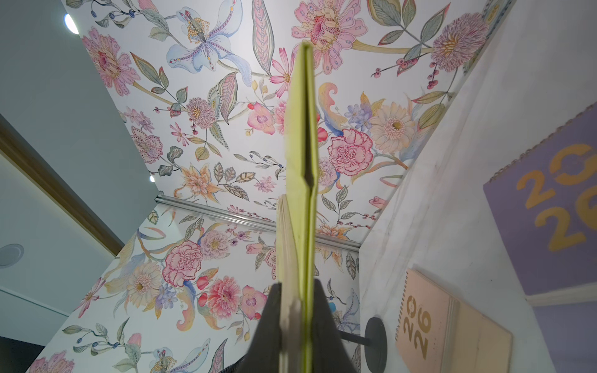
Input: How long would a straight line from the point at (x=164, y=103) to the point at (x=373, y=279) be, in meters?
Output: 0.809 m
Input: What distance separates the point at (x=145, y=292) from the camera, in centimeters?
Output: 76.5 cm
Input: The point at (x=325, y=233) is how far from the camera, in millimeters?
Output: 916 mm
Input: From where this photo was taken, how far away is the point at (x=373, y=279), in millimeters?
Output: 640 mm
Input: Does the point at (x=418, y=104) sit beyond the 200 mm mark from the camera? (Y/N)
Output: Y
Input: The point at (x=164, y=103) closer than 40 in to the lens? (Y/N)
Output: Y
